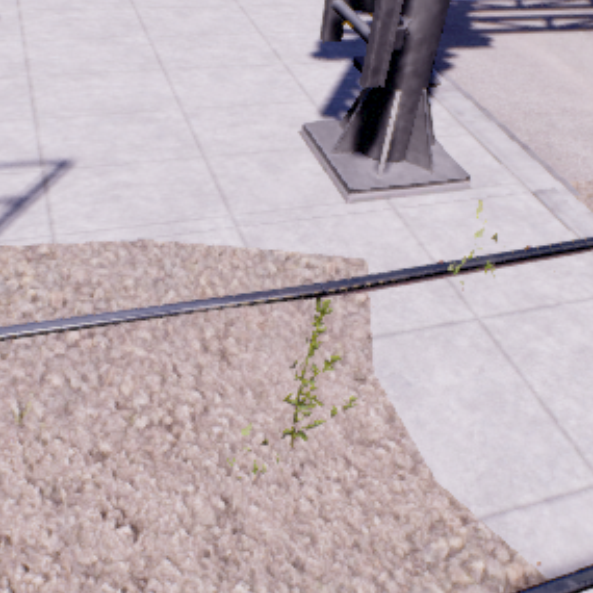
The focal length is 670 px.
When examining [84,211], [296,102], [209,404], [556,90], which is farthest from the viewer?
[556,90]

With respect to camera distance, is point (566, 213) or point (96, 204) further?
point (566, 213)

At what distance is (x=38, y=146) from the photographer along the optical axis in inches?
206

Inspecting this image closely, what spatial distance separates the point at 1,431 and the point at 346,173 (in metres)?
3.21

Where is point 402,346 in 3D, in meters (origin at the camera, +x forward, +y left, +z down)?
(4.06, -0.63, 0.30)

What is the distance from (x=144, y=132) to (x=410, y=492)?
148 inches

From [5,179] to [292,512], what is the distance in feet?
10.9

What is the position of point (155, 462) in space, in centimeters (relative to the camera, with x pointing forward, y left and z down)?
(317, 69, 80)

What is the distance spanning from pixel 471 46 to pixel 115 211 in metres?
5.79

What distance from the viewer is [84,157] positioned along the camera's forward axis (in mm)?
5194

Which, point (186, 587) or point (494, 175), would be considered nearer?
point (186, 587)

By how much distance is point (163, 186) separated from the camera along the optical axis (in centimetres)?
502

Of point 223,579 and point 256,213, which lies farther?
point 256,213

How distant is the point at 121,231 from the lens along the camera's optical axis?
455 cm

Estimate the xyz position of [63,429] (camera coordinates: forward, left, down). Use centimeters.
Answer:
(324, 116, 66)

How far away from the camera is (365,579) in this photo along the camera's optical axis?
9.51ft

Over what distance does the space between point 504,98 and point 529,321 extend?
401 centimetres

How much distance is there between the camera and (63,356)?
11.7 ft

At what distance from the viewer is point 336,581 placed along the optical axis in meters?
2.87

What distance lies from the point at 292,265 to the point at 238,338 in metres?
0.80

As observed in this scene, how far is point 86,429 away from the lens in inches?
128

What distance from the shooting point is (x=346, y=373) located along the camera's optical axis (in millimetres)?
3824

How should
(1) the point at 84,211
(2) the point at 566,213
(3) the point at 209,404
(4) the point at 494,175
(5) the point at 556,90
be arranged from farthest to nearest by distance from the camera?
(5) the point at 556,90 > (4) the point at 494,175 > (2) the point at 566,213 > (1) the point at 84,211 > (3) the point at 209,404
